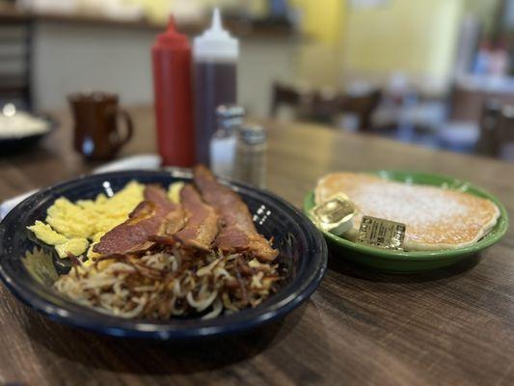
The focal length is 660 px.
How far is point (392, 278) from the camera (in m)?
0.598
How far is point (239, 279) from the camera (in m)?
0.517
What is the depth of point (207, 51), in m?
0.804
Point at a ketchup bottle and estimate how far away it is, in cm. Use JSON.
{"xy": [173, 97], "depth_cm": 82.1}
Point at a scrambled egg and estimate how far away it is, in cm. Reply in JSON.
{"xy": [90, 220], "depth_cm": 63.8}
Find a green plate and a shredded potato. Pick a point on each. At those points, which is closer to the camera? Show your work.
Green plate: at (414, 257), depth ≈ 56.5 cm
Shredded potato: at (170, 284), depth ≈ 50.6 cm
Compare the depths: 50.6 < 56.5
Closer to the camera: shredded potato
